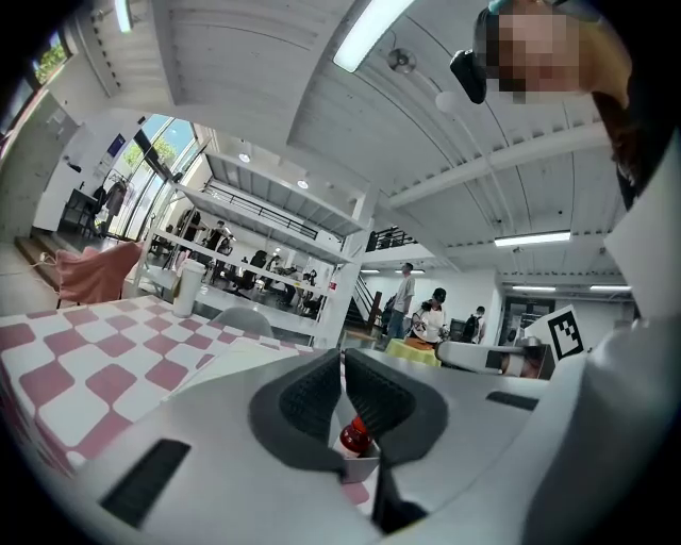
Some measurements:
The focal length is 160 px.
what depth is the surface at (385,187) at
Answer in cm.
239.9 centimeters
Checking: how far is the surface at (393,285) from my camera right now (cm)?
507.2 centimeters
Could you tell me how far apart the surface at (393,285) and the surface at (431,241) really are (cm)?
218.7 centimeters
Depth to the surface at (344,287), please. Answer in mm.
1924 millimeters
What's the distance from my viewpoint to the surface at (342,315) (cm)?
183.1 centimeters
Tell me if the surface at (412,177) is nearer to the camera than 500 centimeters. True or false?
true
